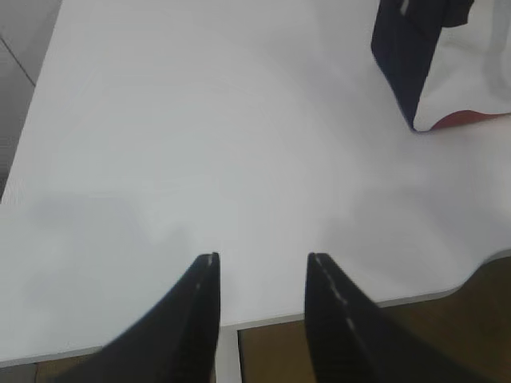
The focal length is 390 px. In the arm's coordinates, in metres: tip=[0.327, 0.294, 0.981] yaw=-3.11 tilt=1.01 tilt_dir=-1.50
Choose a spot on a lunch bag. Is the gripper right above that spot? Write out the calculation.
Lunch bag: pixel (415, 56)
Where the gripper would land: below the image
Gap right in the image: about 0.134 m
Gap up in the image: about 0.263 m
Image right, in the arm's axes = (cos(yaw), sin(yaw)) = (cos(-3.11), sin(-3.11)) = (-1.000, -0.032)
Image up, in the arm's axes = (-sin(yaw), cos(yaw)) = (0.032, -1.000)
Move = gap right * image right + gap up * image up = 0.134 * (-1.000, -0.032) + 0.263 * (0.032, -1.000) = (-0.126, -0.267) m
Goal = tip + move = (0.327, 0.294) + (-0.126, -0.267) = (0.201, 0.027) m
Length of the move = sqrt((-0.126)^2 + (-0.267)^2) = 0.295 m
Lined up (within 0.02 m)? 0.295 >= 0.02, so no
